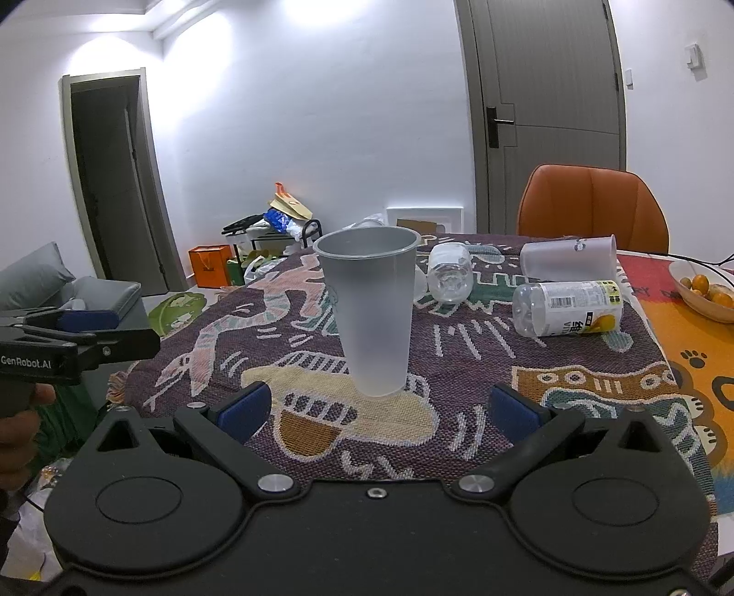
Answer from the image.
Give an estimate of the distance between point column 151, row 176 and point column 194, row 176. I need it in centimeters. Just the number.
40.2

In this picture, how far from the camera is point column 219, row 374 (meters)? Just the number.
0.358

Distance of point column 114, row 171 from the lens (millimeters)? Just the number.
2122

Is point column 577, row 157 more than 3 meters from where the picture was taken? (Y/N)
N.

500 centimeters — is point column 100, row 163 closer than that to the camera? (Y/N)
Y.

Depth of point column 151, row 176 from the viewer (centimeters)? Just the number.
217.5

